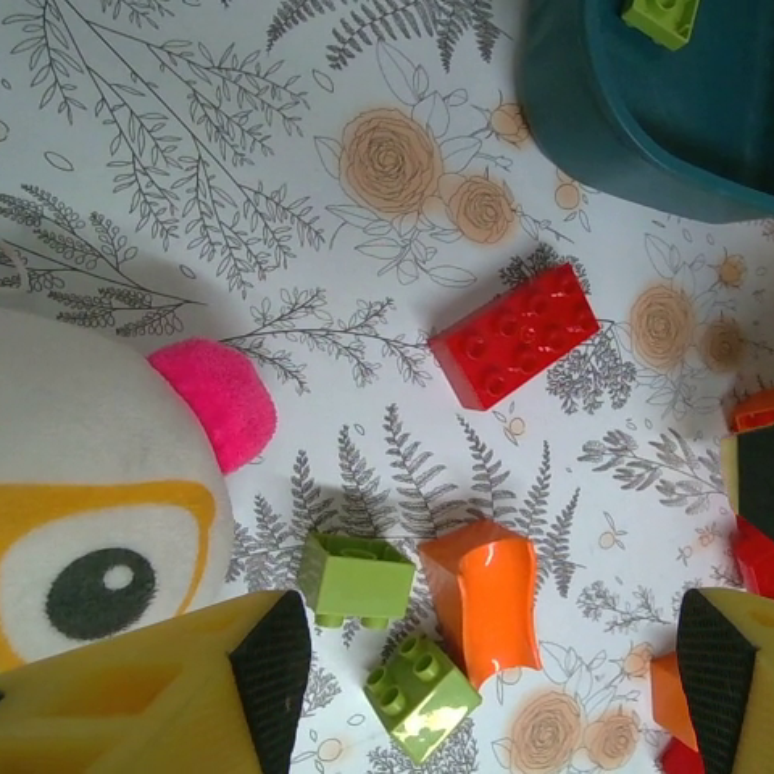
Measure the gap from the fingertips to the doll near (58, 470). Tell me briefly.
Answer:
Distance from the fingertips to the doll near (58, 470): 0.097 m.
